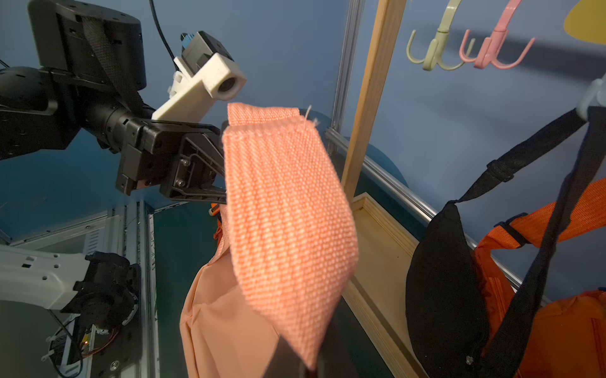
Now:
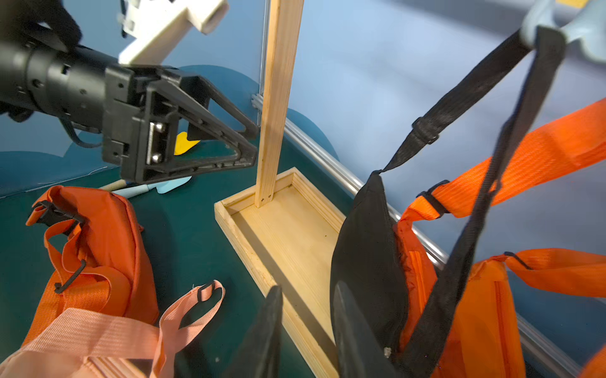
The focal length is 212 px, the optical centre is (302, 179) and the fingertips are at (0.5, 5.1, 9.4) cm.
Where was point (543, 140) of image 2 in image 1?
out of view
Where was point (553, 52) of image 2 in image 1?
[604, 125]
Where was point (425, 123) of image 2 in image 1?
[500, 164]
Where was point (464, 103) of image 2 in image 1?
[535, 152]
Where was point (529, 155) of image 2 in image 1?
[600, 198]
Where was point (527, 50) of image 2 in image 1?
[583, 122]
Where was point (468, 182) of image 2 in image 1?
[545, 217]
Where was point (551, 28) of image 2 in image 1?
[602, 106]
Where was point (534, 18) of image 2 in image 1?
[586, 102]
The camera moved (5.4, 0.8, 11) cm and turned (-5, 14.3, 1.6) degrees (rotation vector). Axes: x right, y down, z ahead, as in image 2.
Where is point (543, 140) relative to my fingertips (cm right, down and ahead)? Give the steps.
Match in image 1: out of view, so can't triangulate
Estimated depth ≈ 16.8 cm
Right of the camera ≈ 19.1 cm
Down from the camera ≈ -2.8 cm
Offset = (right, down, depth) - fingertips = (19.1, -2.8, 16.8) - (0.5, 5.1, 9.4) = (18.6, -7.9, 7.4) cm
Between the fingers? no
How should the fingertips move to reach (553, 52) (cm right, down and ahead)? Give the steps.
Match in image 1: (604, 125)
Lens distortion: small
Without the rotation = (604, 125) rotated by (5, -14.3, -1.6) degrees = (487, 115)
Parallax in x = 487 - 553 = -66 px
Pixels from centre = 487 - 302 = 185 px
Depth = (focal length * move right - pixels from centre * move ahead) / parallax = (212 * 5.4 - 185 * 11) / (-66) = (1144.8 - 2035) / (-66) = -890.2 / (-66) = 13.5 cm
Right of the camera ≈ 16.1 cm
Down from the camera ≈ -7.5 cm
Offset = (right, down, depth) - fingertips = (16.1, -7.5, 13.5) - (0.5, 5.1, 9.4) = (15.6, -12.6, 4.1) cm
Between the fingers? no
